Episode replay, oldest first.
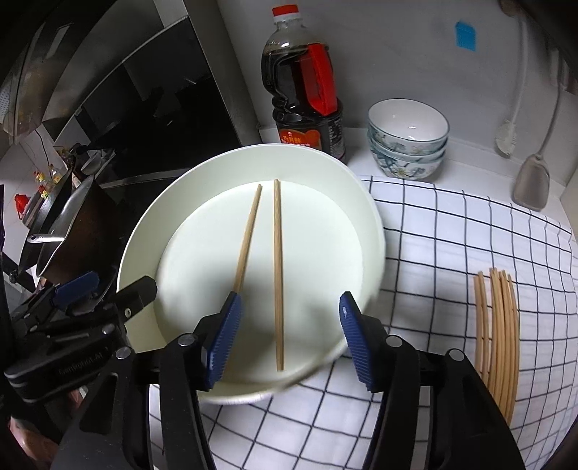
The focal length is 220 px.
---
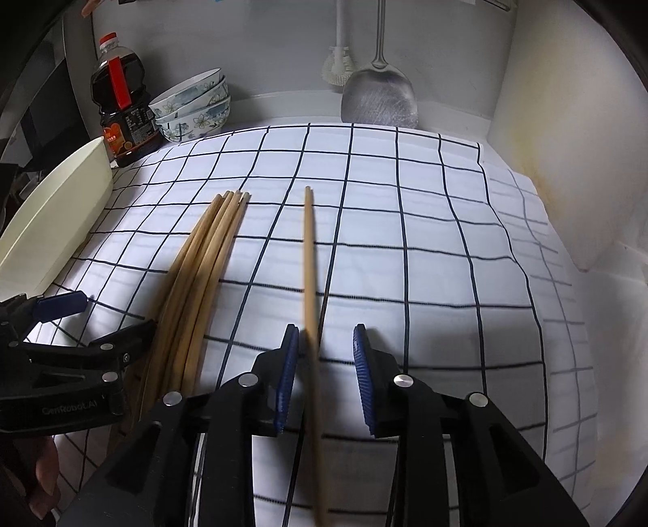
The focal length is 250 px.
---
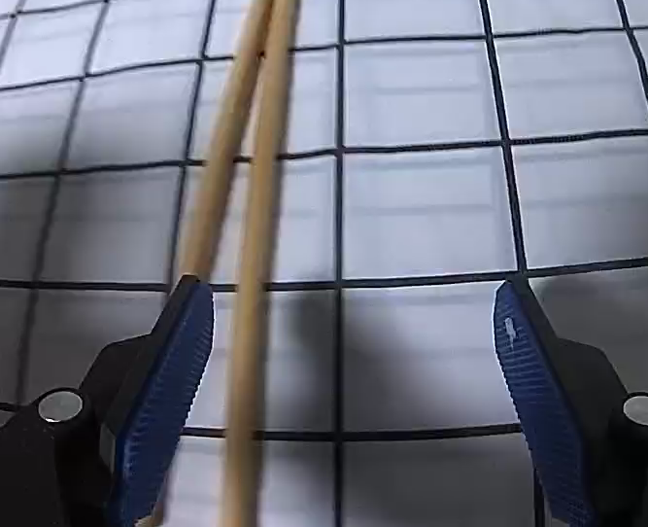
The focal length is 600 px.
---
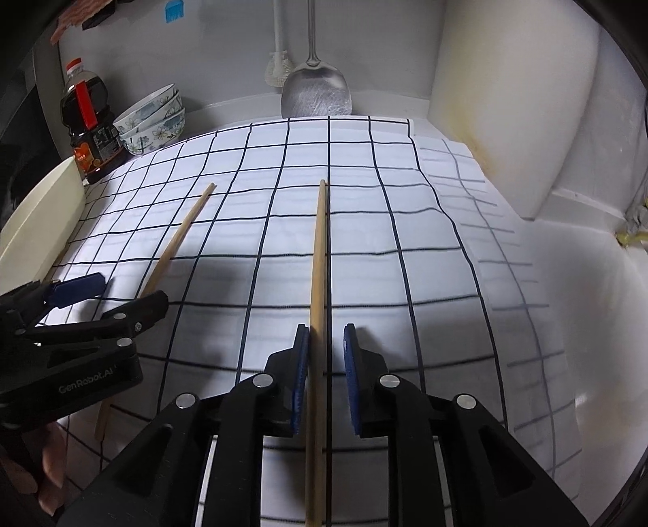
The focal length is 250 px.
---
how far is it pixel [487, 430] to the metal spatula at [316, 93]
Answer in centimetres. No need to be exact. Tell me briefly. Somewhere around 35 cm.
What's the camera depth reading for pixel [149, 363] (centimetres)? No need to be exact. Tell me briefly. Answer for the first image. Estimated at 6 cm.
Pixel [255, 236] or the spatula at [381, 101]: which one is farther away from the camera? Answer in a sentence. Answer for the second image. The spatula at [381, 101] is the more distant one.
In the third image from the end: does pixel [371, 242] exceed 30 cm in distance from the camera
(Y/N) N
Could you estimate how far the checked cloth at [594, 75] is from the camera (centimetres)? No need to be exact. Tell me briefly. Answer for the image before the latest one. About 16 cm from the camera.
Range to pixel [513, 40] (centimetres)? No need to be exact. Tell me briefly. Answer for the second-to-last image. Roughly 17 cm.
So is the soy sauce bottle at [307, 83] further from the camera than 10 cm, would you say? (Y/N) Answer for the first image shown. Y
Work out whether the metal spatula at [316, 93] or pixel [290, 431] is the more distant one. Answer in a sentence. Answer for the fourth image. The farther one is the metal spatula at [316, 93].
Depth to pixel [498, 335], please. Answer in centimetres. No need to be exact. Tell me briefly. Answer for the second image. 12 cm, roughly.
